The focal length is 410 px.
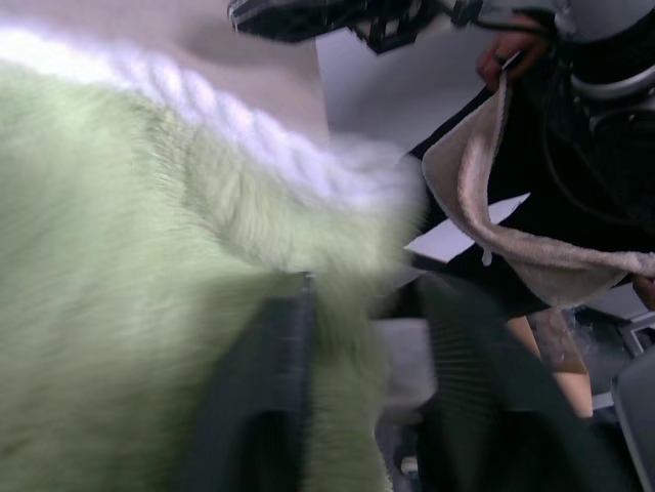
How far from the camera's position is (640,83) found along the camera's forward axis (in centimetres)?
25.0

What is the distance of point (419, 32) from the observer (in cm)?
21.1

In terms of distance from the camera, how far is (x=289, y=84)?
235mm

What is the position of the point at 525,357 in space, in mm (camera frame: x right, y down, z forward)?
(39, 22, 78)

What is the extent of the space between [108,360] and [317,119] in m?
0.187

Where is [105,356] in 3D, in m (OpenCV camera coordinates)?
(-0.042, 0.021, 0.076)

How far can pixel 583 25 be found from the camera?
9.52 inches

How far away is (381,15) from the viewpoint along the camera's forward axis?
0.654 ft

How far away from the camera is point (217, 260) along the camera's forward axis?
10.7 cm

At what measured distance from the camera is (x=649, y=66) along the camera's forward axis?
24.2cm

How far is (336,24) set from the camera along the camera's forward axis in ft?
0.624
